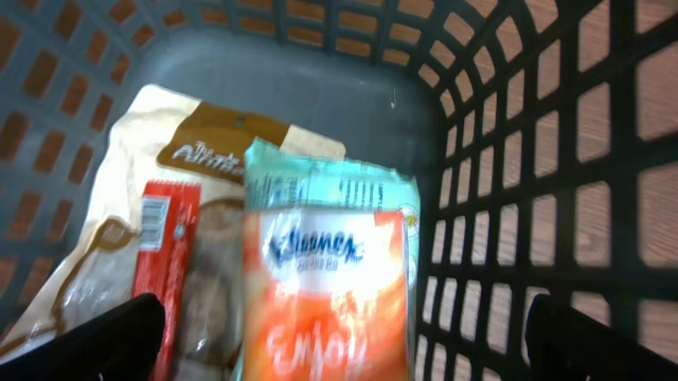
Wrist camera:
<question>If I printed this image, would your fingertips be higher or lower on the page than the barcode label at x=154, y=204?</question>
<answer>lower</answer>
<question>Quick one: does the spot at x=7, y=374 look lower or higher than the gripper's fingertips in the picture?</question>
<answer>lower</answer>
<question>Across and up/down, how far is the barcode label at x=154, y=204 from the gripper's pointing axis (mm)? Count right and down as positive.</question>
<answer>[-114, 27]</answer>
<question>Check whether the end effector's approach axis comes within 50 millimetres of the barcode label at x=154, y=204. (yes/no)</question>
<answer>no</answer>
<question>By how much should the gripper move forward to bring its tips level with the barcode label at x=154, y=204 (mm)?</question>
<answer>114</answer>
